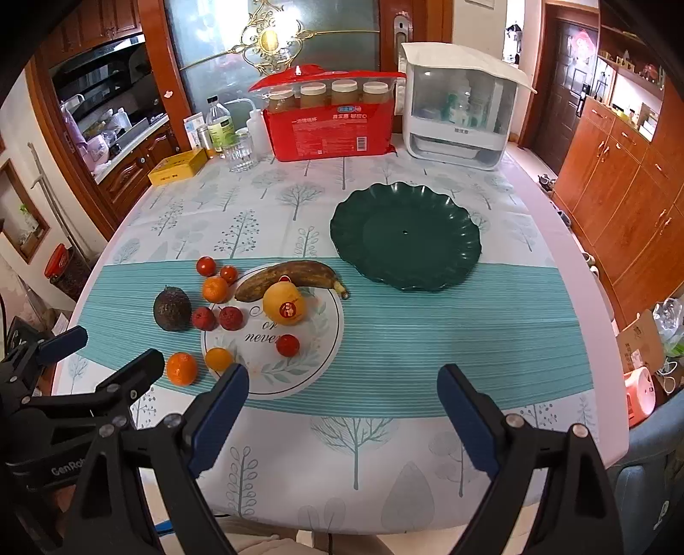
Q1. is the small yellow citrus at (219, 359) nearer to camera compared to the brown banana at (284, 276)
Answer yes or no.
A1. Yes.

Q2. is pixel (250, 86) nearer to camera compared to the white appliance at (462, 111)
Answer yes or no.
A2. No.

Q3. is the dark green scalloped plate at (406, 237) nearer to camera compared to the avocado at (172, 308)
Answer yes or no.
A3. No.

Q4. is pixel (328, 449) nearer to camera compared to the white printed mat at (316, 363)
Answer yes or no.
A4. Yes.

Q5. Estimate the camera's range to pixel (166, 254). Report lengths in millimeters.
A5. Its depth is about 433 mm.

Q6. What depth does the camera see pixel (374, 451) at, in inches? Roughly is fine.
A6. 10 in.

